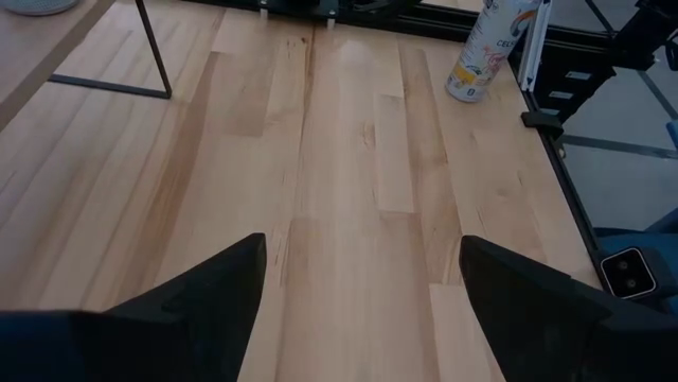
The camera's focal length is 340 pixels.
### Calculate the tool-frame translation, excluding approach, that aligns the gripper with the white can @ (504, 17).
right by 7.0in, up by 4.5in

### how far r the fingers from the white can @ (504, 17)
15.9in

